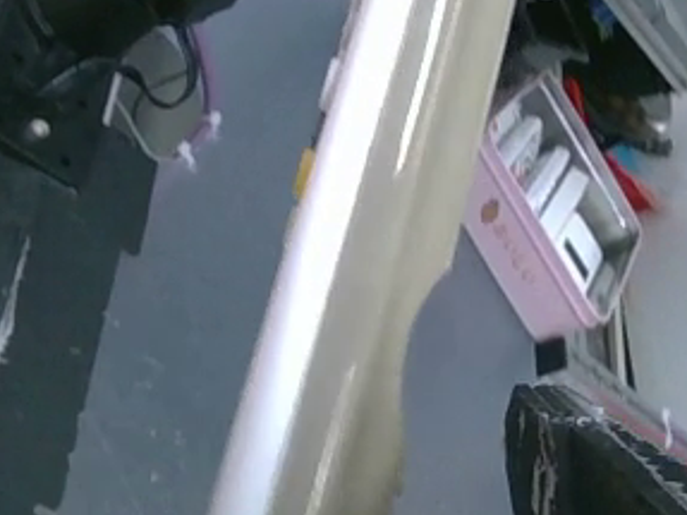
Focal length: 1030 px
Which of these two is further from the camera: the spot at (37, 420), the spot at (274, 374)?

spot at (37, 420)

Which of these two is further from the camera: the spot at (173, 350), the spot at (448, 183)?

spot at (173, 350)

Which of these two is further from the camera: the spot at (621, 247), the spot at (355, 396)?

spot at (621, 247)

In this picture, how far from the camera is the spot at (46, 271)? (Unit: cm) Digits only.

47.9

